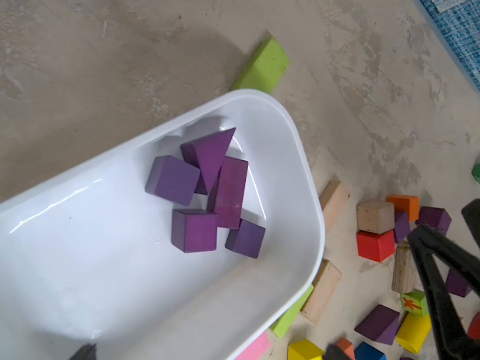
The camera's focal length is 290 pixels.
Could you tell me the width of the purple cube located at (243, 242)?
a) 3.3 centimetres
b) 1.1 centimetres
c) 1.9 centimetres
a

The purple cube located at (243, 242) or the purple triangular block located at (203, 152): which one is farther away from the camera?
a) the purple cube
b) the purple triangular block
a

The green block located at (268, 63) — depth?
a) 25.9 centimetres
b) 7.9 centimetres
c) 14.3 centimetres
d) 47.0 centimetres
a

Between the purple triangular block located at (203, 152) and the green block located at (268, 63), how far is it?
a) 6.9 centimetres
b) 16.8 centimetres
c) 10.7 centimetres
c

